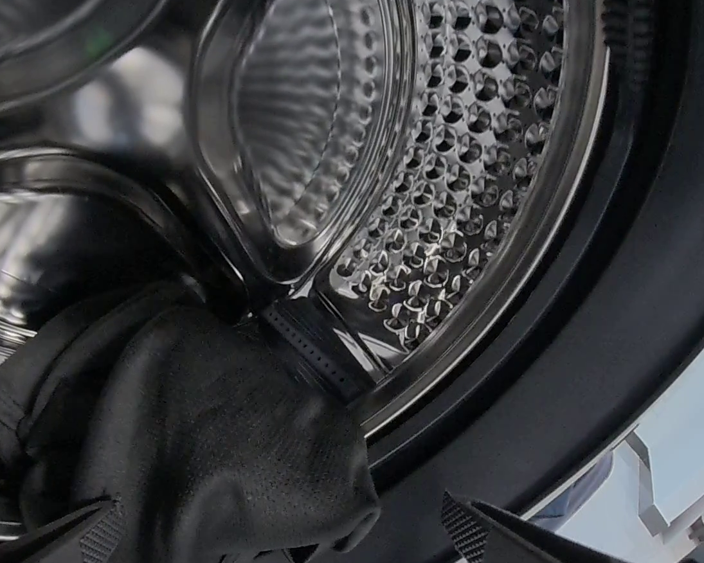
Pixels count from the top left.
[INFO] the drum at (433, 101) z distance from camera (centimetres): 31.0
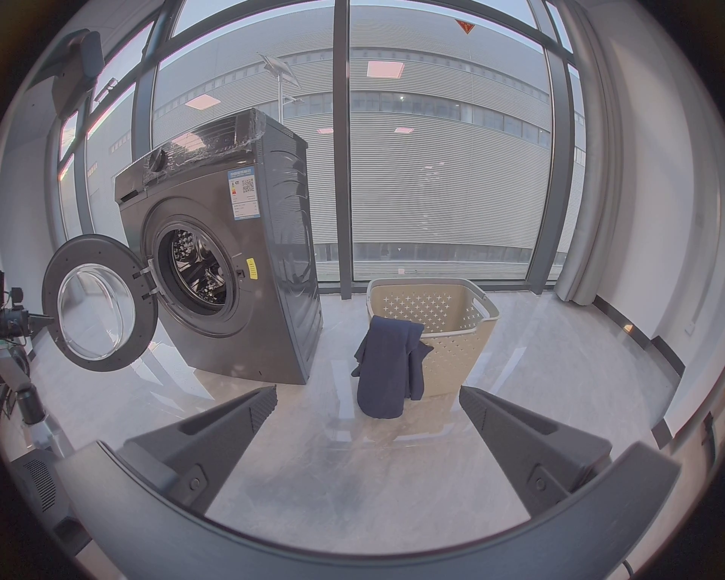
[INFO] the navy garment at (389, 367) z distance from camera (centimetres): 45.7
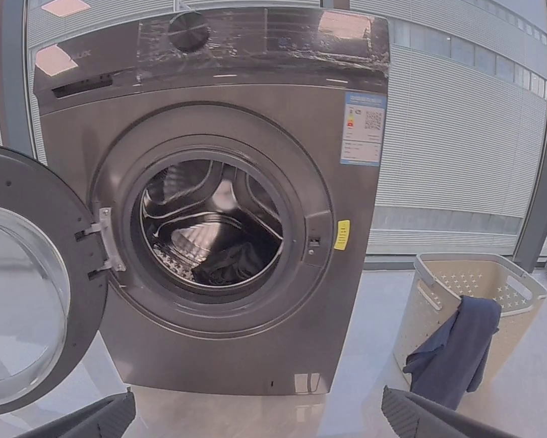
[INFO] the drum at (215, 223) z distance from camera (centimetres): 71.1
